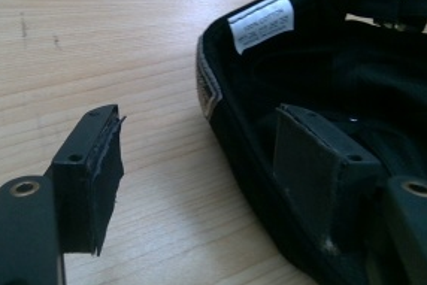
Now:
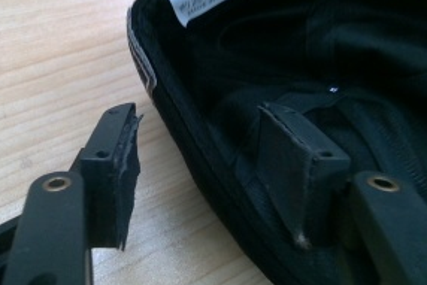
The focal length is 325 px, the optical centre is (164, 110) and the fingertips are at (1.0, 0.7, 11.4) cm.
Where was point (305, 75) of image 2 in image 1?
[329, 106]
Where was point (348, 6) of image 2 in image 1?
[371, 50]
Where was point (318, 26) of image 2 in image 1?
[343, 63]
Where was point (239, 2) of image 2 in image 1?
[284, 38]
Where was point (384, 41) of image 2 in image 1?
[401, 80]
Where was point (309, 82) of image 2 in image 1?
[333, 112]
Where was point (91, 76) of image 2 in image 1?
[142, 91]
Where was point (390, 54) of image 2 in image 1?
[406, 91]
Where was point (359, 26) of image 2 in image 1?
[379, 66]
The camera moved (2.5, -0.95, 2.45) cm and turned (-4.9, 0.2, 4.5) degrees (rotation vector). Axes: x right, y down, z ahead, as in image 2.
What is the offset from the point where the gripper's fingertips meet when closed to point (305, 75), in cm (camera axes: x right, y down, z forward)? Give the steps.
In image 1: (329, 106)
Lens distortion: small
Without the rotation = (329, 106) rotated by (4.9, -0.2, -4.5) degrees = (327, 65)
Disparity in x = 327 - 305 = 22 px
Pixels from centre = 327 - 164 = 163 px
Depth = (focal length * move right - pixels from centre * move ahead) / disparity = (325 * 2.5 - 163 * 2.45) / 22 = (812.5 - 399.35) / 22 = 413.15 / 22 = 18.8 cm
Right of the camera = (x - centre x) * depth / focal length = (305 - 164) * 18.8 / 325 = 8.2 cm
Down from the camera = (y - centre y) * depth / focal length = (75 - 110) * 18.8 / 325 = -2.0 cm
Offset = (right, down, depth) - fingertips = (8.2, -2.0, 18.8) - (1.0, 0.7, 11.4) = (7.2, -2.7, 7.4) cm
Between the fingers? no
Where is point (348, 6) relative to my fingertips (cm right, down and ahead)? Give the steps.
In image 1: (371, 50)
Lens distortion: small
Without the rotation = (371, 50) rotated by (4.9, -0.2, -4.5) degrees = (367, 4)
Disparity in x = 367 - 348 = 19 px
Pixels from centre = 367 - 164 = 203 px
Depth = (focal length * move right - pixels from centre * move ahead) / disparity = (325 * 2.5 - 203 * 2.45) / 19 = (812.5 - 497.35) / 19 = 315.15 / 19 = 16.6 cm
Right of the camera = (x - centre x) * depth / focal length = (348 - 164) * 16.6 / 325 = 9.4 cm
Down from the camera = (y - centre y) * depth / focal length = (6 - 110) * 16.6 / 325 = -5.3 cm
Offset = (right, down, depth) - fingertips = (9.4, -5.3, 16.6) - (1.0, 0.7, 11.4) = (8.4, -6.0, 5.2) cm
Between the fingers? no
